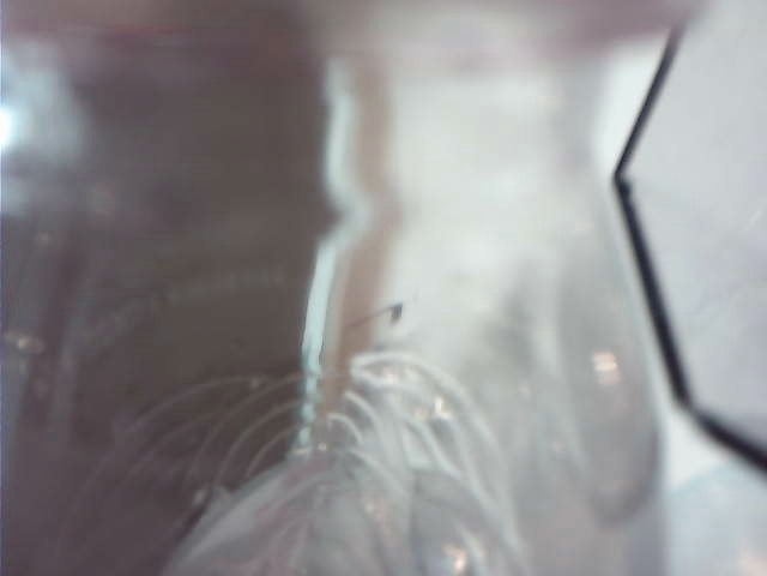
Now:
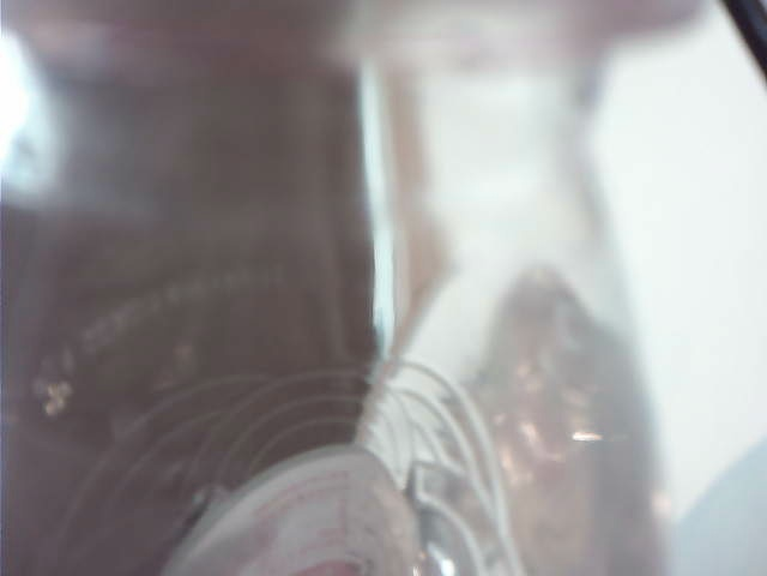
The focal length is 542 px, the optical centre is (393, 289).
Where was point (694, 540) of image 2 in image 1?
out of view
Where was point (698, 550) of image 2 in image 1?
out of view
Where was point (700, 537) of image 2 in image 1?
out of view
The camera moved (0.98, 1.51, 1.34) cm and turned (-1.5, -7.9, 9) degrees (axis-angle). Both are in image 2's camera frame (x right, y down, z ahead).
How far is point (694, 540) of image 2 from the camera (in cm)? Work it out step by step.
In image 1: out of view, so can't triangulate
Estimated depth ≈ 16.0 cm
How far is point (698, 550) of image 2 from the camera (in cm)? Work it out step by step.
In image 1: out of view, so can't triangulate
Estimated depth ≈ 15.9 cm
